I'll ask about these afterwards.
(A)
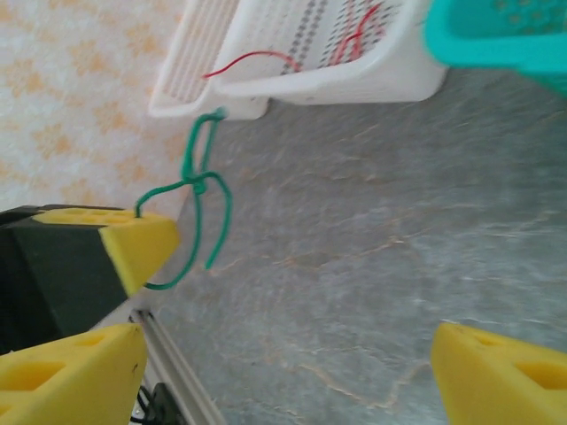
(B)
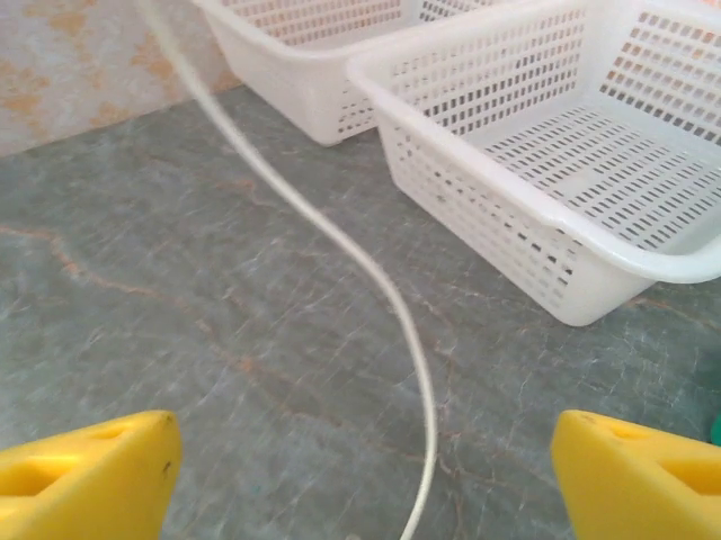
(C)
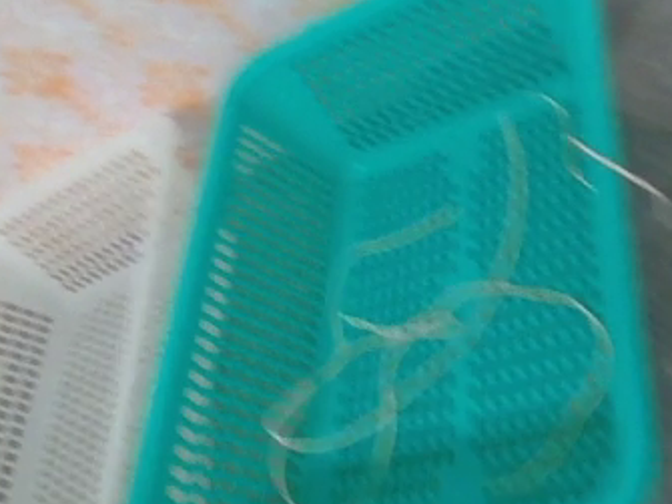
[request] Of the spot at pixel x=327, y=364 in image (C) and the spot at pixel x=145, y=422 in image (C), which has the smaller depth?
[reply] The spot at pixel x=145, y=422 in image (C)
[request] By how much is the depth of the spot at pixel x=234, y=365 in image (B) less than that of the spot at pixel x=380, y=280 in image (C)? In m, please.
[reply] 0.246 m
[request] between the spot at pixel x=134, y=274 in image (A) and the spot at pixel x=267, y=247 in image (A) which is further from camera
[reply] The spot at pixel x=267, y=247 in image (A)
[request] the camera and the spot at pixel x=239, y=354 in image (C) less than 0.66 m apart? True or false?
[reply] True
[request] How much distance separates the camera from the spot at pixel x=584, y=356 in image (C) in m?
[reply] 0.390 m
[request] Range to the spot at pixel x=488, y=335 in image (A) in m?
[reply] 0.083 m
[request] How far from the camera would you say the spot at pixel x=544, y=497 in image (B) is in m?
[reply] 0.220 m
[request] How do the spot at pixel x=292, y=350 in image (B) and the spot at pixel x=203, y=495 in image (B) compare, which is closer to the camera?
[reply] The spot at pixel x=203, y=495 in image (B)
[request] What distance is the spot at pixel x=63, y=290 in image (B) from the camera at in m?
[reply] 0.302 m
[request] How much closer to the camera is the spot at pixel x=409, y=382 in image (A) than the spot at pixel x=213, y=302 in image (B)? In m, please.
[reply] 0.059 m
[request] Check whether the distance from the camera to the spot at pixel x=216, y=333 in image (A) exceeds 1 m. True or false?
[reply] False
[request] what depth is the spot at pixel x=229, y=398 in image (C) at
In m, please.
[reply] 0.447 m
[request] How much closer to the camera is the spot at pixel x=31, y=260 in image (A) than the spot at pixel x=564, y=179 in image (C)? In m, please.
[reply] 0.313 m
